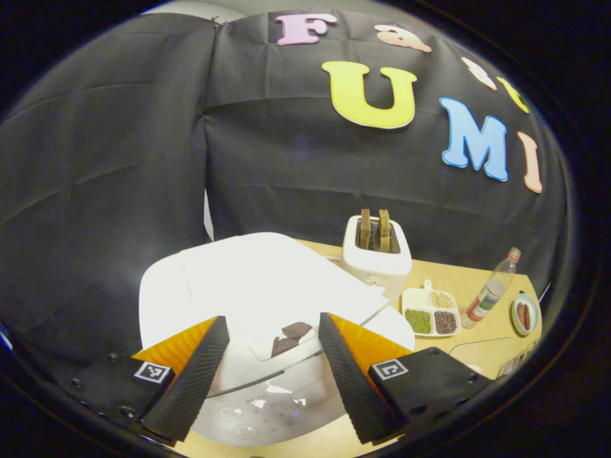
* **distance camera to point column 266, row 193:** 76.6 centimeters
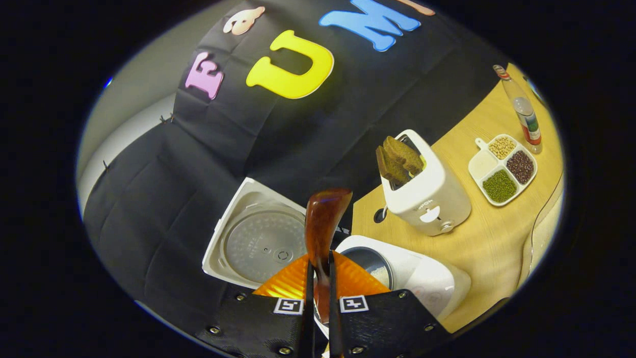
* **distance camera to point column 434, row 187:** 21.0 centimeters
